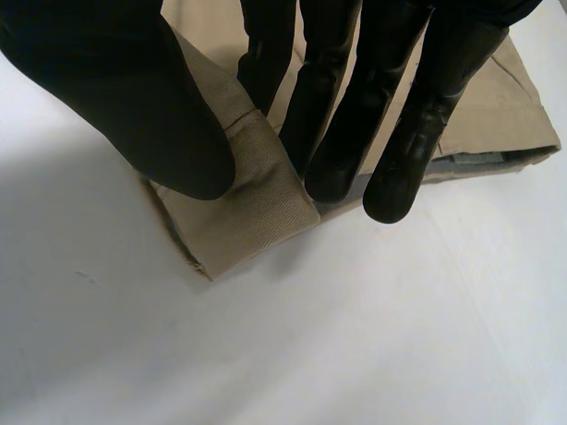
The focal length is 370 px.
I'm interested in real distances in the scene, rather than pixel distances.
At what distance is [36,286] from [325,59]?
12.9 centimetres

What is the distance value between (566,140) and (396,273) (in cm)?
33.7

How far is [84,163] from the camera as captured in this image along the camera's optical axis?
14.3 centimetres

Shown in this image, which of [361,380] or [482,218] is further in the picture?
[482,218]

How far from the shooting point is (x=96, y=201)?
14.0 cm

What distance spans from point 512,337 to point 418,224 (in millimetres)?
106

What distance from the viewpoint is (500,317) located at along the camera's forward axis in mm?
250

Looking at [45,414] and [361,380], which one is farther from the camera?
[361,380]

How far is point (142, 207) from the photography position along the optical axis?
0.487 ft

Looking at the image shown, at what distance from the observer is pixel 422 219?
0.777ft

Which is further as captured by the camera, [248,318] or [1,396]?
[248,318]

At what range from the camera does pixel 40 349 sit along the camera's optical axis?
0.118 metres

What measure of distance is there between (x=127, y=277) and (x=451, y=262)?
19.7 centimetres

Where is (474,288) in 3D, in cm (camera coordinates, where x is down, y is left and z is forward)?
(5.1, -12.7, 24.3)

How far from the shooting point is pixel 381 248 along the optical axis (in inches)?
8.28

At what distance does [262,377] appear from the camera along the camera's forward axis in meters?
0.153

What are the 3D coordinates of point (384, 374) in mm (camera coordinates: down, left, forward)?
(83, -51, 186)
